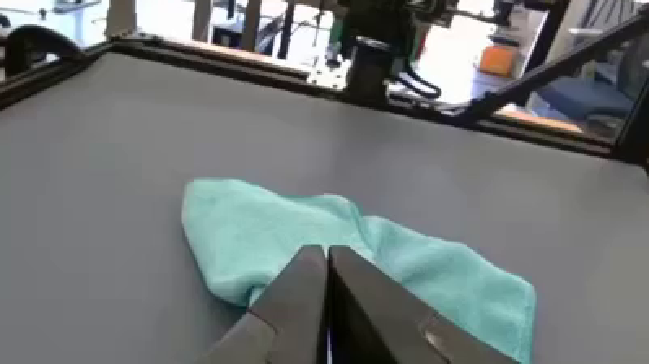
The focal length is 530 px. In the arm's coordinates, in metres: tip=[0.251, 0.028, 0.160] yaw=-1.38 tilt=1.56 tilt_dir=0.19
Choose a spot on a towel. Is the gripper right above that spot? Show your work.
Towel: pixel (248, 225)
Spot straight below the gripper: below the picture
Gap right in the picture ~ -0.010 m
Gap up in the picture ~ 0.237 m
Picture right, in the arm's axes = (cos(yaw), sin(yaw)) = (cos(-1.38), sin(-1.38)) = (0.190, -0.982)
Picture up, in the arm's axes = (-sin(yaw), cos(yaw)) = (0.982, 0.190)
Move = gap right * picture right + gap up * picture up = -0.010 * (0.190, -0.982) + 0.237 * (0.982, 0.190) = (0.231, 0.055) m
New position = tip + move = (0.251, 0.028) + (0.231, 0.055) = (0.482, 0.083) m
Length of the move = sqrt(0.231**2 + 0.055**2) = 0.237 m
Lined up (within 0.02 m)? 0.237 >= 0.02, so no
